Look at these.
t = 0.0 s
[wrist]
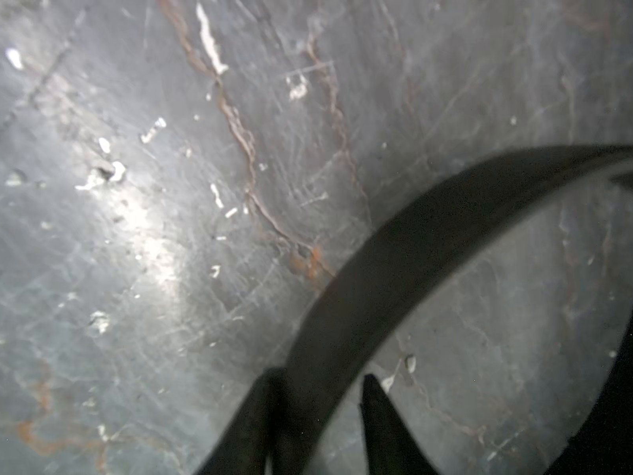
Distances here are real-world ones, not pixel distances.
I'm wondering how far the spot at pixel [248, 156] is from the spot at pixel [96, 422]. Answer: 108 millimeters
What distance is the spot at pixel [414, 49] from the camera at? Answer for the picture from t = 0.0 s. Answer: 93 millimeters
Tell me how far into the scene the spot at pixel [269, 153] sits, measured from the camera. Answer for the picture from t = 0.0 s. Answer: 89 millimeters
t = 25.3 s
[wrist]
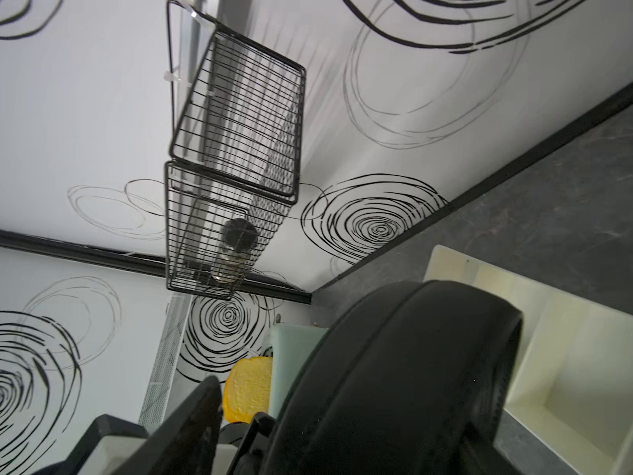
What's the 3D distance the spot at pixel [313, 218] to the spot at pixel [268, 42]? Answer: 329 millimeters
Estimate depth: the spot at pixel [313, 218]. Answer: 594 millimeters
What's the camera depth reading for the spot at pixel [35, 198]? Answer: 550 millimeters
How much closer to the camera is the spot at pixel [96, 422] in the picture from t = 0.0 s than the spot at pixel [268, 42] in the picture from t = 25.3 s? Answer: 225 millimeters
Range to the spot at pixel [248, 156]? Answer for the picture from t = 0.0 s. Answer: 88 millimeters
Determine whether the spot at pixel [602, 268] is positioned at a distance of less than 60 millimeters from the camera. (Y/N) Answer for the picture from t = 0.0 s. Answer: N
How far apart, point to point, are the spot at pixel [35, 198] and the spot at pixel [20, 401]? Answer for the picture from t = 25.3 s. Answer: 413 millimeters
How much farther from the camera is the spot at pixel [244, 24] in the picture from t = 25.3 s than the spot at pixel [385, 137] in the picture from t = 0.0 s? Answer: 214 millimeters
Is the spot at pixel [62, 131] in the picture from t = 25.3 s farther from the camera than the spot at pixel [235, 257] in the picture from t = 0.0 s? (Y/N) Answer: Y
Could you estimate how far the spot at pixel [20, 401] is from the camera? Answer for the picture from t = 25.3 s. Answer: 581 millimeters
